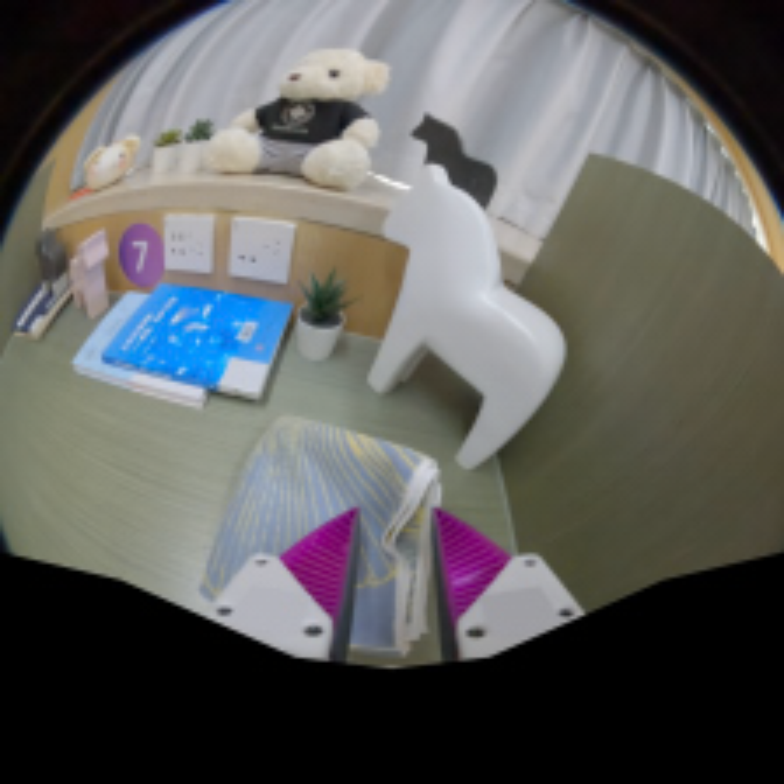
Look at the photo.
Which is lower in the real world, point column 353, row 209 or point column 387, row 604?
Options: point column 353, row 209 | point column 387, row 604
point column 387, row 604
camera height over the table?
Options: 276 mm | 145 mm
276 mm
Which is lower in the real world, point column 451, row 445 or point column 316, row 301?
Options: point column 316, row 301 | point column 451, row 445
point column 451, row 445
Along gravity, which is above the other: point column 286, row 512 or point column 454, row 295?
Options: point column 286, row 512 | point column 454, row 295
point column 454, row 295
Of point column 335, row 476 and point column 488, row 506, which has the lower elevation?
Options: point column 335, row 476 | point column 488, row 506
point column 488, row 506
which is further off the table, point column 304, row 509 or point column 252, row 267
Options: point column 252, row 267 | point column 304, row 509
point column 252, row 267
